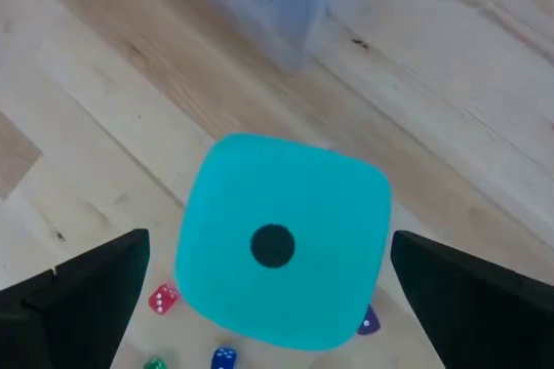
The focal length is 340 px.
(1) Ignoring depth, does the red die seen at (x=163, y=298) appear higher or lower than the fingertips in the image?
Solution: lower
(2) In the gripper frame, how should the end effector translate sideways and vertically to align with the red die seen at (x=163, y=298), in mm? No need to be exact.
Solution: 58 left, 81 down
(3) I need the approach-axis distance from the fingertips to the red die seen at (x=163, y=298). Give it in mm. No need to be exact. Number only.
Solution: 71
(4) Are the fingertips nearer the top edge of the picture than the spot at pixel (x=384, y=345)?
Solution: yes
